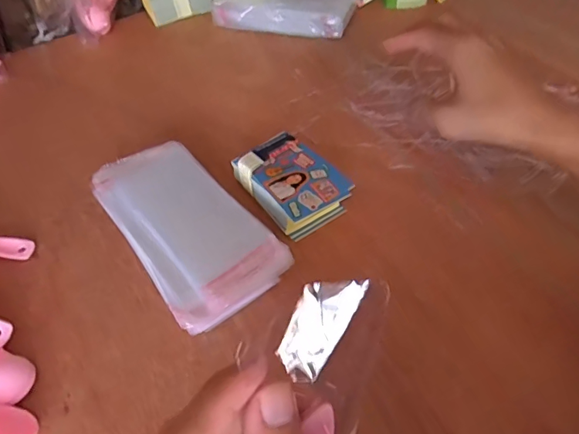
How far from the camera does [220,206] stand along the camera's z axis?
1.358 ft

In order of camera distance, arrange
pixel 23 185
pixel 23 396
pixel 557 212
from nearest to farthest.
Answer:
pixel 23 396 < pixel 557 212 < pixel 23 185

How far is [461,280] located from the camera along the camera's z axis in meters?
0.370

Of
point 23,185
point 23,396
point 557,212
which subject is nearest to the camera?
point 23,396

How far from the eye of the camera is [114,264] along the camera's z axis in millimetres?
411

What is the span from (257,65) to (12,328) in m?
0.400

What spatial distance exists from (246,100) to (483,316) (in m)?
0.353

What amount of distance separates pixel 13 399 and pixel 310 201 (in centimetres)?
26.4

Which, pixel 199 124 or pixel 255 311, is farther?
pixel 199 124

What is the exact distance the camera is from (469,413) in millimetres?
304

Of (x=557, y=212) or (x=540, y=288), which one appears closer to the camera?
(x=540, y=288)

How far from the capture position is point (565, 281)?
0.361m

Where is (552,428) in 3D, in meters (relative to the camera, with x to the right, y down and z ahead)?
(0.172, 0.138, 0.295)

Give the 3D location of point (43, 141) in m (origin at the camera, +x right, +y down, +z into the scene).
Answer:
(-0.287, -0.089, 0.539)

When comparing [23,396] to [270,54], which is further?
[270,54]

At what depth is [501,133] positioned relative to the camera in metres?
0.327

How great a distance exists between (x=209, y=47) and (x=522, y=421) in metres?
0.559

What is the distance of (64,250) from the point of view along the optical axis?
1.407ft

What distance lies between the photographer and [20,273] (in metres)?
0.414

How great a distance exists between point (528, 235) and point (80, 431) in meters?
0.381

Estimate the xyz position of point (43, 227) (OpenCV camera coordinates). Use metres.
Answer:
(-0.237, 0.010, 0.446)

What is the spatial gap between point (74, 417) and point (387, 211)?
0.984ft

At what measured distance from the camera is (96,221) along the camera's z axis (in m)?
0.450
